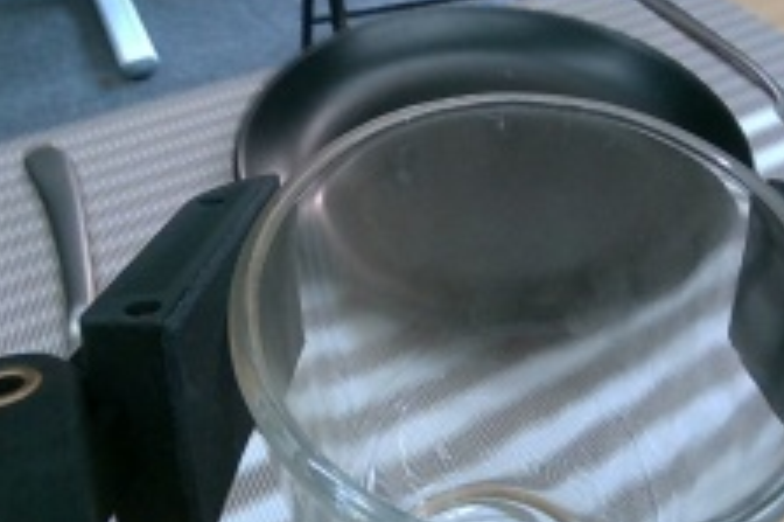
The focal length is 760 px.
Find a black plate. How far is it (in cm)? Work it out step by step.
Location: (425, 57)
Opposite edges: (262, 95), (702, 82)
Size in pixels = sqrt((702 - 262)^2 + (95 - 82)^2) = 440 px
Actual size ≈ 19.9 cm
Distance = focal length * actual size / size in pixels = 760 * 19.9 / 440 = 34.4 cm
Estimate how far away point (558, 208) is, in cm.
11.9
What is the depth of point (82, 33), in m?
1.539
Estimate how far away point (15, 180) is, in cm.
33.1
